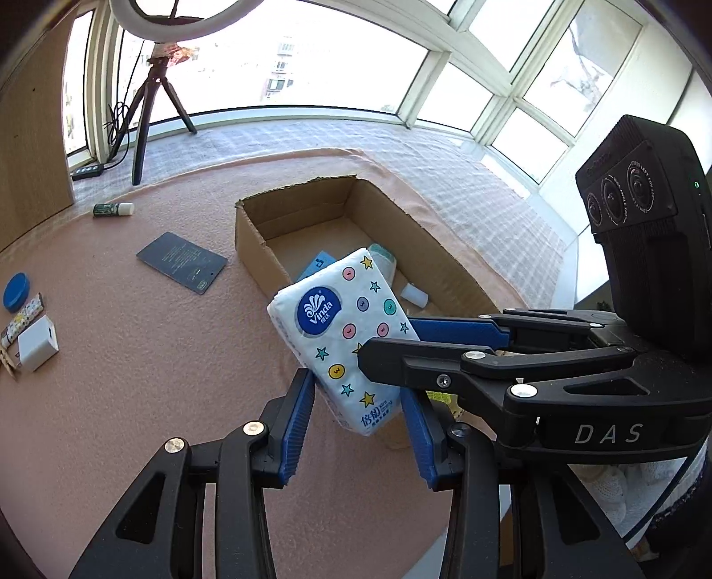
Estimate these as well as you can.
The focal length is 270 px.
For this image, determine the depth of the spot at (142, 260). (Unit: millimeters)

roughly 219 millimeters

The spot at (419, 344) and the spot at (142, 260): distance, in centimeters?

roughly 28.3 centimeters

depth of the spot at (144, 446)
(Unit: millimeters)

roughly 139 millimeters

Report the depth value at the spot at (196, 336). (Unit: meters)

roughly 0.206 meters

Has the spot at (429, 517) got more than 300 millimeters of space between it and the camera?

no

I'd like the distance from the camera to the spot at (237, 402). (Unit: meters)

roughly 0.191 meters

